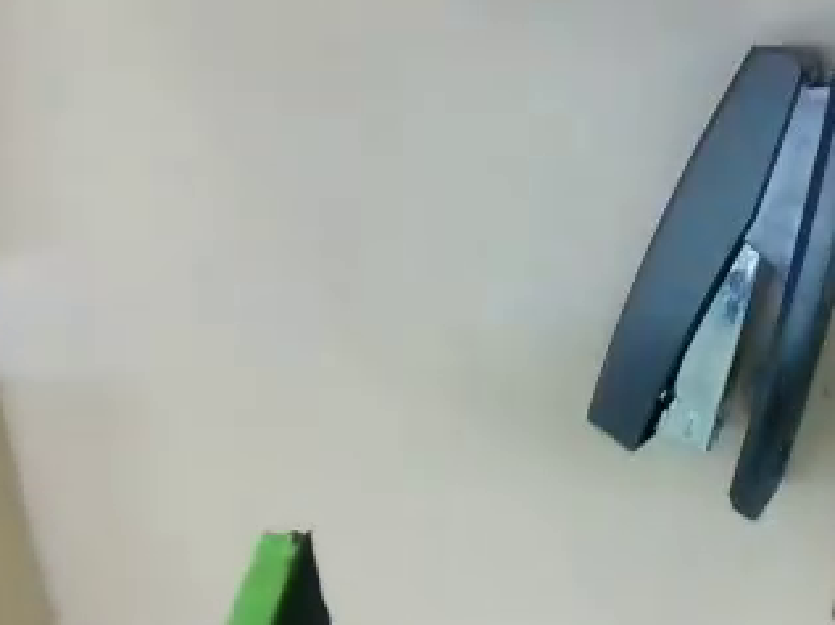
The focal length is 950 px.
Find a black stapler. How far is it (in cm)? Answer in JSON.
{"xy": [749, 243], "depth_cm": 23.6}
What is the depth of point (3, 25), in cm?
36.9
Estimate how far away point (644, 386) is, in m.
0.251
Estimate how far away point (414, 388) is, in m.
0.314
